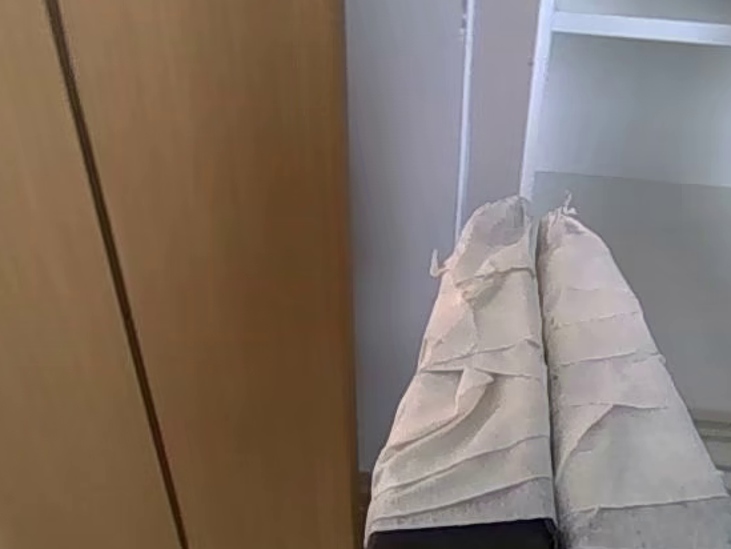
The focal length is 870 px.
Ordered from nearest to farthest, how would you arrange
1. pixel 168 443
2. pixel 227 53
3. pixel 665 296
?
pixel 227 53 < pixel 168 443 < pixel 665 296

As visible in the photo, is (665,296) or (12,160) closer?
(12,160)

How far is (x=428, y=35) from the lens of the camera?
632mm

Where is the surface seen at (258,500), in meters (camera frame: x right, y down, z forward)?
(-0.092, 0.202, 0.789)

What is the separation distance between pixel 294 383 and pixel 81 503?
0.281 meters

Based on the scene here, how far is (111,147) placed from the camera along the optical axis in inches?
22.51

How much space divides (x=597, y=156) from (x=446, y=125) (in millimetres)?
730

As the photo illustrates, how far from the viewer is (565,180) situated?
135.0 centimetres

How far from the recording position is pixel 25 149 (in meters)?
0.583

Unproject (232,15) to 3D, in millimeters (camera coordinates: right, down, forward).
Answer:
(-74, -149, 504)

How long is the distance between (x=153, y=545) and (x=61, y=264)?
1.146 feet

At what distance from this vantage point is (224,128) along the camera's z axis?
55.1cm

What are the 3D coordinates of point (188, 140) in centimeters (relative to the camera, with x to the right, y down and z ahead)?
(-10.9, -8.5, 56.0)

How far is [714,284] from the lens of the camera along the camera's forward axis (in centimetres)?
116.3

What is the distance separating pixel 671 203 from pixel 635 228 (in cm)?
9.2

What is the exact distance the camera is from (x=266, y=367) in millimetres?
678

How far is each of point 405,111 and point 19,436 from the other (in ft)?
1.432

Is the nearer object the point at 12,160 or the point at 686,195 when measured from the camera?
the point at 12,160

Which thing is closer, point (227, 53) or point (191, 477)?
point (227, 53)

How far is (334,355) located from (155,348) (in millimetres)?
139

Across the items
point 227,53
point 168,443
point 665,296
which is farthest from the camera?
point 665,296

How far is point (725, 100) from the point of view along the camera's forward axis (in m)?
1.235

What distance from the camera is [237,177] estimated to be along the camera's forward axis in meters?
0.573
